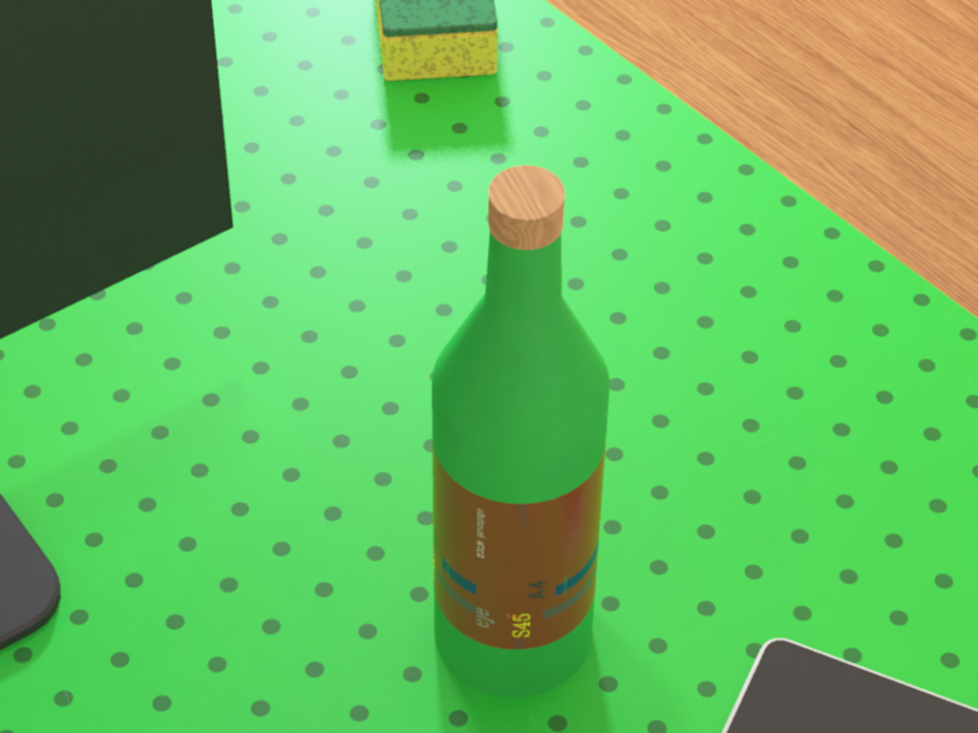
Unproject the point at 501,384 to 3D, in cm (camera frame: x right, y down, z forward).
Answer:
(0.5, 0.7, 104.5)

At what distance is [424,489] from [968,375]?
29.5 cm

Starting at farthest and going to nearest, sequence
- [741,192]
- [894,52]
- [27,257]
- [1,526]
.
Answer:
1. [894,52]
2. [741,192]
3. [1,526]
4. [27,257]

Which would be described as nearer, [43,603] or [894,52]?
[43,603]

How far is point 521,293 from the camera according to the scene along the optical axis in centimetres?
101.7

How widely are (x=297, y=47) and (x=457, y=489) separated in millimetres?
474

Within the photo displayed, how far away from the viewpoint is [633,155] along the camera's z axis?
1.436 meters

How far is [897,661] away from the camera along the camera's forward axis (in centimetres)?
121.4

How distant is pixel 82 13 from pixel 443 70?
40.9 cm

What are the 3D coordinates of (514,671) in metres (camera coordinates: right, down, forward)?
(0.012, 0.142, 1.182)

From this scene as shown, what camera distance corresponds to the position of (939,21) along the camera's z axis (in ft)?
8.214

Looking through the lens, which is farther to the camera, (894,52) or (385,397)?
(894,52)

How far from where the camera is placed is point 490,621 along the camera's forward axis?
1.154 m

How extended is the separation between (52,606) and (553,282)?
343mm

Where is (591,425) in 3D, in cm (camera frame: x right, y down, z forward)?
(4.3, 2.5, 106.6)

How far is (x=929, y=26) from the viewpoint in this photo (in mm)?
2499

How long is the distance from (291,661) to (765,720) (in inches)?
8.89

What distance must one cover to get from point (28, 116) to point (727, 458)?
403 mm

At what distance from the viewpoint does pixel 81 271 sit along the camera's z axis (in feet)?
3.920

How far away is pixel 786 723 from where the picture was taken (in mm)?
1181

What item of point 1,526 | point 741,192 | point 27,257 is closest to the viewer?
point 27,257

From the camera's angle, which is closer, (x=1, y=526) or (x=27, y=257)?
(x=27, y=257)

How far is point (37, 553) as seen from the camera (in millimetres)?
1238
